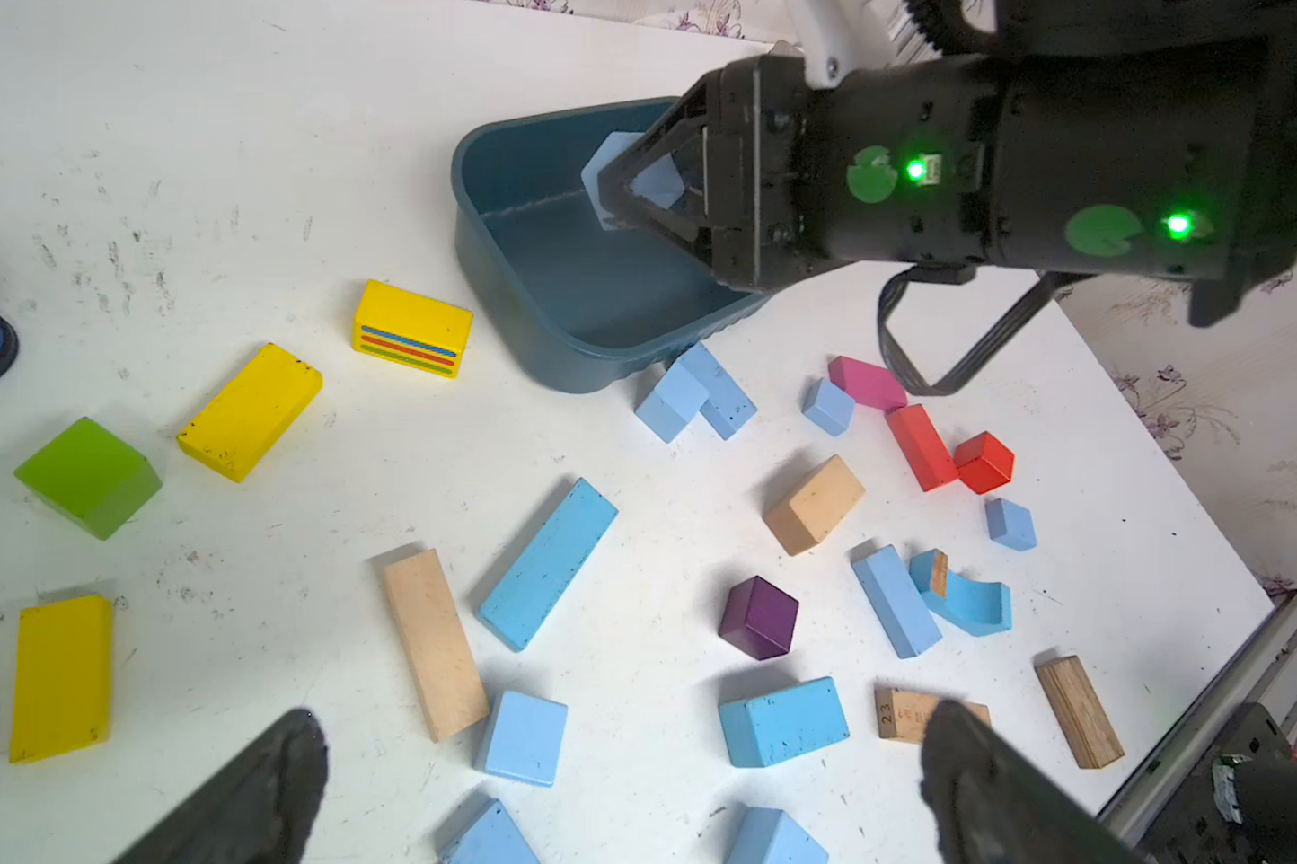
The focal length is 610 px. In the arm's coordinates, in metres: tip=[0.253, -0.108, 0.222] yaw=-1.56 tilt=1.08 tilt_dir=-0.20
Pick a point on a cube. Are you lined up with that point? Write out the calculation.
Cube: at (523, 741)
Where the gripper would land if lowered straight down: (455, 781)
Offset right in the picture ≈ 0.023 m
Offset up in the picture ≈ 0.013 m
Picture right, in the arm's axes = (cos(yaw), sin(yaw)) = (cos(-1.56), sin(-1.56)) = (0.011, -1.000)
Picture up, in the arm's axes = (-sin(yaw), cos(yaw)) = (1.000, 0.011)
Move = offset right × picture right + offset up × picture up = 0.023 × (0.011, -1.000) + 0.013 × (1.000, 0.011) = (0.013, -0.023) m
Target = tip + move = (0.253, -0.108) + (0.013, -0.023) = (0.266, -0.131) m
Distance to move = √(0.013² + (-0.023)²) = 0.026 m
Lined up (within 0.02 m)? 0.026 ≥ 0.02, so no
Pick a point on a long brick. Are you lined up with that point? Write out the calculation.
Long brick: at (548, 562)
Where the gripper would land if lowered straight down: (455, 781)
Offset right in the picture ≈ 0.032 m
Offset up in the picture ≈ 0.090 m
Picture right, in the arm's axes = (cos(yaw), sin(yaw)) = (cos(-1.56), sin(-1.56)) = (0.011, -1.000)
Picture up, in the arm's axes = (-sin(yaw), cos(yaw)) = (1.000, 0.011)
Move = offset right × picture right + offset up × picture up = 0.032 × (0.011, -1.000) + 0.090 × (1.000, 0.011) = (0.090, -0.031) m
Target = tip + move = (0.253, -0.108) + (0.090, -0.031) = (0.343, -0.139) m
Distance to move = √(0.090² + (-0.031)²) = 0.095 m
Lined up (within 0.02 m)? 0.095 ≥ 0.02, so no
